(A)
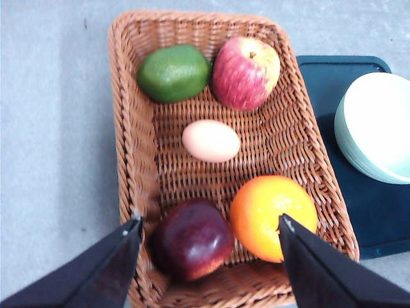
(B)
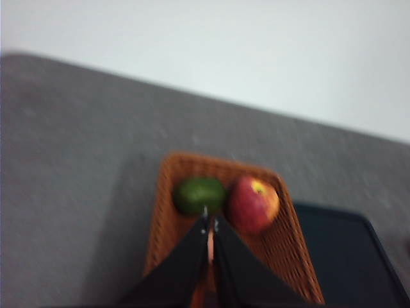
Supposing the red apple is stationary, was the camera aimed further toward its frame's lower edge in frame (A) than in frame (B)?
yes
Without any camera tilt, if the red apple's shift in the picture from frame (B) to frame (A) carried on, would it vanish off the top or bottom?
top
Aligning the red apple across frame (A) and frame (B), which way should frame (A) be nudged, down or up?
down
